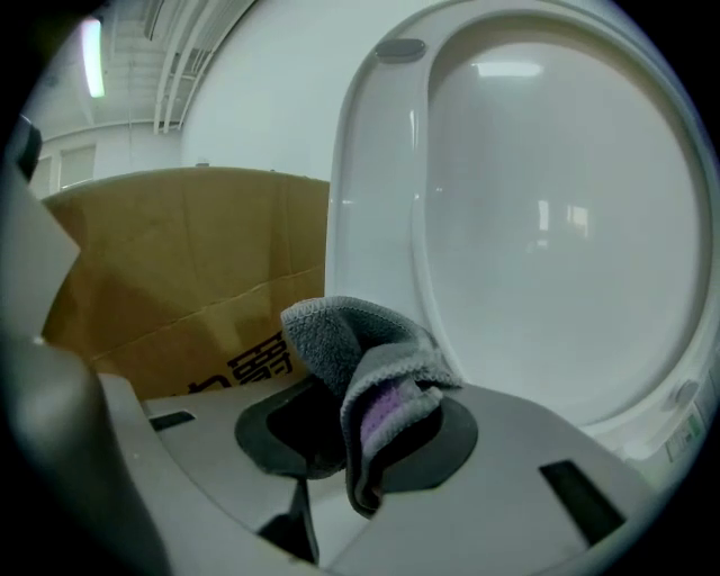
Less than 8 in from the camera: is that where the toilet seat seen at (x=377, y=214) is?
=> Yep.
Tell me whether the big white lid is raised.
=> Yes, it's raised.
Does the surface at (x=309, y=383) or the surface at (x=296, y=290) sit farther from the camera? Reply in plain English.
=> The surface at (x=296, y=290) is further.
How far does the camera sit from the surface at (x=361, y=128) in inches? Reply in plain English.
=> I'd say 3.7 in.
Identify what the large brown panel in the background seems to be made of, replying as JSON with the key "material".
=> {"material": "cardboard"}
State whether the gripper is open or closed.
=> The gripper looks closed on a grey cloth.
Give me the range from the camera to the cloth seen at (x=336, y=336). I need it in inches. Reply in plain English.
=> Somewhere near 3.3 in.
